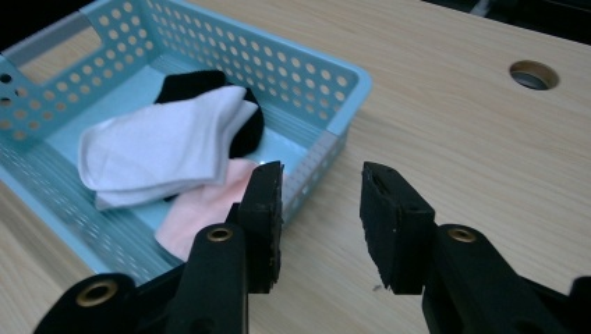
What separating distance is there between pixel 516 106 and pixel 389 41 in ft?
0.524

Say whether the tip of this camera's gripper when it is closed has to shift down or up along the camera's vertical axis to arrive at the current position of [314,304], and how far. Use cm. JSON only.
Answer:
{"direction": "down", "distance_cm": 9.1}

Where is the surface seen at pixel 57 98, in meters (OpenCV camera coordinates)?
(-0.242, -0.072, 0.307)

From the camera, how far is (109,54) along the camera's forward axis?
33.0cm

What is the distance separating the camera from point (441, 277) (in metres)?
0.067

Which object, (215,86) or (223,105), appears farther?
(215,86)

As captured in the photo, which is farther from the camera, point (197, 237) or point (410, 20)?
point (410, 20)

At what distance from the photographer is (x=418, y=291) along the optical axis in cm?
7.8

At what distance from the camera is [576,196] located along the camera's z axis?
25.0 cm

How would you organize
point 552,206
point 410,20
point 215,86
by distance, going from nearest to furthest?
point 552,206 < point 215,86 < point 410,20

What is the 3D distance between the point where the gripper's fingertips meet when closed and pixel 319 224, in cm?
14.4

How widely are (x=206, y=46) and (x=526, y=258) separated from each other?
0.343m

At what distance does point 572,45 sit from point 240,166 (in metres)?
0.408

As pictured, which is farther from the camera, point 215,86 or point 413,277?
point 215,86

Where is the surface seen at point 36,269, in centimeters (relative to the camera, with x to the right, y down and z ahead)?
(-20.9, 8.2, 24.3)

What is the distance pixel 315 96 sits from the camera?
0.889 ft

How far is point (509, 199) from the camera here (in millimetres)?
252

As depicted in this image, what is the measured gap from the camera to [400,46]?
1.208 feet

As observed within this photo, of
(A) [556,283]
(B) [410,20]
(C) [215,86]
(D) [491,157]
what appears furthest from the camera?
(B) [410,20]

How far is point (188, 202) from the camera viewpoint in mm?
247

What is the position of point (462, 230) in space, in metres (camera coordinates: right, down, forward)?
(0.039, 0.015, 0.070)

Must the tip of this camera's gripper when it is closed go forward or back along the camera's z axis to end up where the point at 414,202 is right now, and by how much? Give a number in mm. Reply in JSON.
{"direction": "back", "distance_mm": 36}

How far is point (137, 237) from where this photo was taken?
9.92 inches

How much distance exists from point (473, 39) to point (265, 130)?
0.283 meters

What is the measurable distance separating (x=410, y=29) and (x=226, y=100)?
273 mm

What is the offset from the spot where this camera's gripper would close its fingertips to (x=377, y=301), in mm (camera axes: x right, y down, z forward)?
(50, 88, 104)
